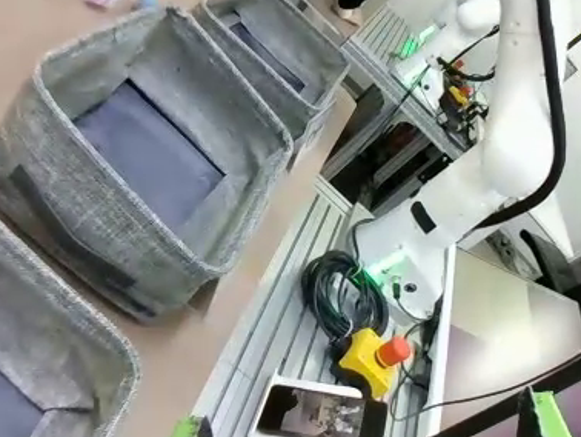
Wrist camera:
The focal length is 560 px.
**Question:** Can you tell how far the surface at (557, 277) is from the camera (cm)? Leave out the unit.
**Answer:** 251.7

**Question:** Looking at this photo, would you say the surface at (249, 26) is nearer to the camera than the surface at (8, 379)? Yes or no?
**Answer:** no

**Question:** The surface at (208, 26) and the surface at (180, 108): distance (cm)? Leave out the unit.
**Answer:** 13.1

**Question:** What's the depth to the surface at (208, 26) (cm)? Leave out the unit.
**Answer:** 69.0

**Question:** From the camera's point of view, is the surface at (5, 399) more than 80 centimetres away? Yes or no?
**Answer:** no

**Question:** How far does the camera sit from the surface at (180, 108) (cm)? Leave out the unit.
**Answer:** 63.8

